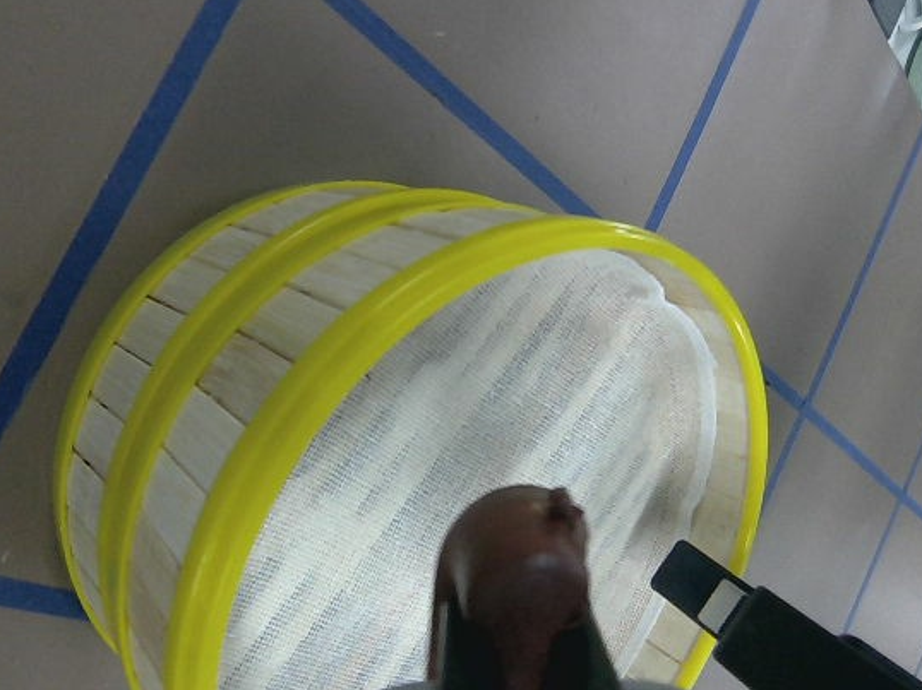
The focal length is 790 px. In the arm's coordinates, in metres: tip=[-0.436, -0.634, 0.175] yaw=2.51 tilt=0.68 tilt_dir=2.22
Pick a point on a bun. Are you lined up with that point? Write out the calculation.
Bun: at (520, 572)
Where the gripper would land if lowered straight down: (318, 503)
Gap right in the image ~ -0.010 m, ignoring height (the point only appears right of the landing spot because of the viewpoint)
Gap up in the image ~ 0.026 m, ignoring height (the point only appears below the landing spot because of the viewpoint)
Image right, in the arm's axes = (cos(yaw), sin(yaw)) = (cos(2.51), sin(2.51)) = (-0.807, 0.590)
Image up, in the arm's axes = (-sin(yaw), cos(yaw)) = (-0.590, -0.807)
Move = gap right * image right + gap up * image up = -0.010 * (-0.807, 0.590) + 0.026 * (-0.590, -0.807) = (-0.007, -0.027) m
Goal = tip + move = (-0.436, -0.634) + (-0.007, -0.027) = (-0.443, -0.661) m
Length of the move = sqrt((-0.007)**2 + (-0.027)**2) = 0.028 m
Lined up (within 0.02 m)? 0.028 >= 0.02, so no
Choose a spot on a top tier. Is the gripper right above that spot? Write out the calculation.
Top tier: at (331, 345)
Where the gripper would land if lowered straight down: (318, 503)
Gap right in the image ~ -0.010 m
Gap up in the image ~ 0.055 m
Image right, in the arm's axes = (cos(yaw), sin(yaw)) = (cos(2.51), sin(2.51)) = (-0.807, 0.590)
Image up, in the arm's axes = (-sin(yaw), cos(yaw)) = (-0.590, -0.807)
Move = gap right * image right + gap up * image up = -0.010 * (-0.807, 0.590) + 0.055 * (-0.590, -0.807) = (-0.024, -0.050) m
Goal = tip + move = (-0.436, -0.634) + (-0.024, -0.050) = (-0.460, -0.684) m
Length of the move = sqrt((-0.024)**2 + (-0.050)**2) = 0.055 m
Lined up (within 0.02 m)? 0.055 >= 0.02, so no
